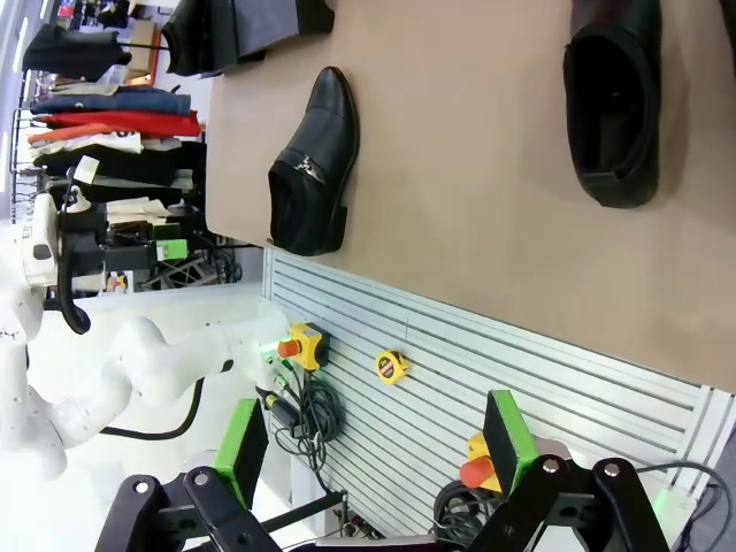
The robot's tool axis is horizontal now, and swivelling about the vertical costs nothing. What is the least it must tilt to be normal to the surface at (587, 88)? 10°
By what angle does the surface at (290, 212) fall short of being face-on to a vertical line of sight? 5°
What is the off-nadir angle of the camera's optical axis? 48°
